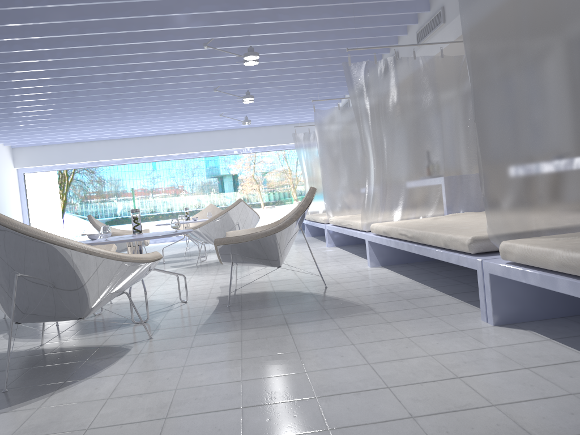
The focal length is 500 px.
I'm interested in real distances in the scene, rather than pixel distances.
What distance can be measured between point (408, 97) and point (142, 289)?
9.84ft

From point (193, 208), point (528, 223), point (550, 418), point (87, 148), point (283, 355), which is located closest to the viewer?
point (550, 418)

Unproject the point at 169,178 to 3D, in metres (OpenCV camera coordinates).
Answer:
(-3.16, -1.02, 13.20)

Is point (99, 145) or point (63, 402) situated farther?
point (99, 145)

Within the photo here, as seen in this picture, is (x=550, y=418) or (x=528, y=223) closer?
(x=550, y=418)

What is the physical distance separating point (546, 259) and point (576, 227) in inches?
29.1

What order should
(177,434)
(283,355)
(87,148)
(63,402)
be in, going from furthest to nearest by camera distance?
(87,148), (283,355), (63,402), (177,434)

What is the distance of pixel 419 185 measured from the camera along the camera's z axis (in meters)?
4.62

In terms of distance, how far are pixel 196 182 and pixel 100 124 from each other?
3.96 meters

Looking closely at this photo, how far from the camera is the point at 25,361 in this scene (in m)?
2.52

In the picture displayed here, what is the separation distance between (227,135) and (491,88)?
9603mm

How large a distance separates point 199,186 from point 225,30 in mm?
8268

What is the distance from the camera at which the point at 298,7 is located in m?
4.67

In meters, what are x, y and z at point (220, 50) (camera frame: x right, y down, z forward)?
(-0.75, -1.81, 5.46)

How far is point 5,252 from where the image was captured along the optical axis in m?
2.15

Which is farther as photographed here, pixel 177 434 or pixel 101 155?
pixel 101 155

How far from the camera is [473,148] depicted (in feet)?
15.2

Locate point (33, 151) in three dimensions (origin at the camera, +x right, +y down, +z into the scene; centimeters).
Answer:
(-571, -147, 1116)

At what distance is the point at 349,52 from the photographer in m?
6.47

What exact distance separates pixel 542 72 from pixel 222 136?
9.66m

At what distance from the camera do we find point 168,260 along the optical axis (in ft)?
23.3

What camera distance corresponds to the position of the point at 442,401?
1.56m

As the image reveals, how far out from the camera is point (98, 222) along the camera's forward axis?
6.82 metres
